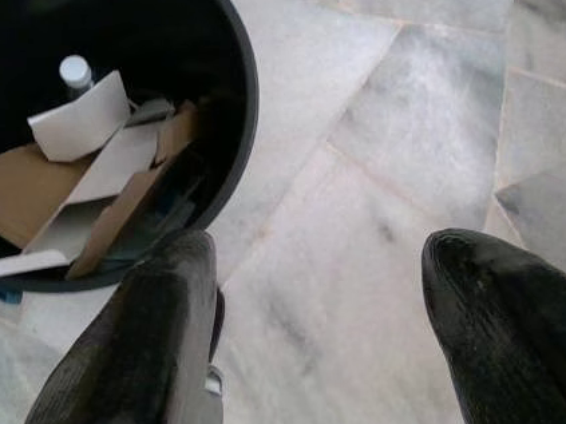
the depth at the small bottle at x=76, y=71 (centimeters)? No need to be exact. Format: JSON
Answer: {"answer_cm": 54}
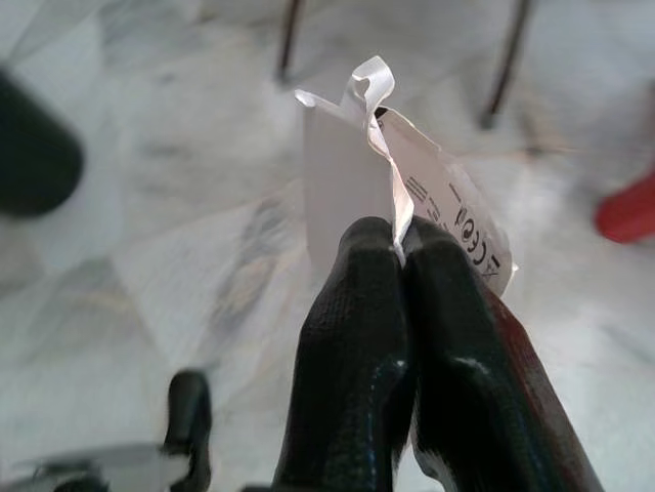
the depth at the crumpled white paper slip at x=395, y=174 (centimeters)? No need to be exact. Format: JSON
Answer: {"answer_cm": 9}
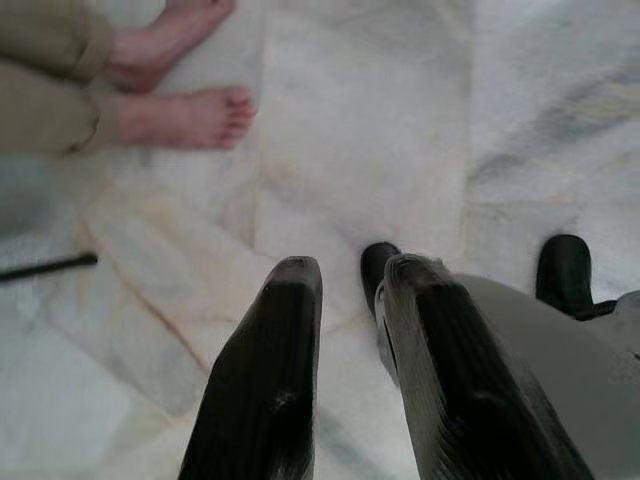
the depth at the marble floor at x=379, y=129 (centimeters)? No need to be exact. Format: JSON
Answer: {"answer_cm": 65}
